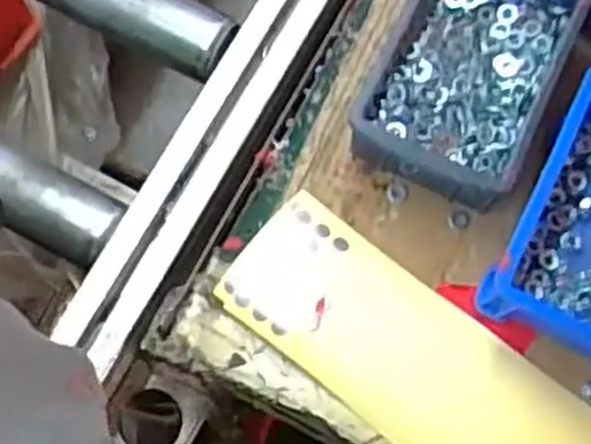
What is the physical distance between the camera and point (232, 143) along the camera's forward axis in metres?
0.54

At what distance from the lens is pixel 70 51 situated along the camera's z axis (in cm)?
86.7

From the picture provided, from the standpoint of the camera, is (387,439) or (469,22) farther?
(469,22)

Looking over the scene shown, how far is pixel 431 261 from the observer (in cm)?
50.2

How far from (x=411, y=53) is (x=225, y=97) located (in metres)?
0.12

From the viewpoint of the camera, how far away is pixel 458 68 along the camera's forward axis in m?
0.51

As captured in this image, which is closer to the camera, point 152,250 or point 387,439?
point 387,439

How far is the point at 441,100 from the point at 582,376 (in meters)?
0.17

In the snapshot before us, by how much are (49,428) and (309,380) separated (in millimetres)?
181

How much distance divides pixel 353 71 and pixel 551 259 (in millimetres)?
162

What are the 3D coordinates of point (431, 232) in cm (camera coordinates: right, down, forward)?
(7.9, 0.7, 50.8)

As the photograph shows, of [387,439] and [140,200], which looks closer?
[387,439]

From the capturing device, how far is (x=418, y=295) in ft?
1.58

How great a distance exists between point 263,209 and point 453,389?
0.478 ft

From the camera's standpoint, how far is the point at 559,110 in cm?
49.2

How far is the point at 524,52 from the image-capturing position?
51.5 cm

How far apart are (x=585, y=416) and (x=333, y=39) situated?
0.866 feet

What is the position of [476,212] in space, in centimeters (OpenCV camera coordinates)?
(10.4, -0.5, 50.6)

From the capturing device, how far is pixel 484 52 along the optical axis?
515mm

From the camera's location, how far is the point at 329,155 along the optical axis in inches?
20.37

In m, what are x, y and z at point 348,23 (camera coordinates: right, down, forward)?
(0.032, -0.123, 0.545)
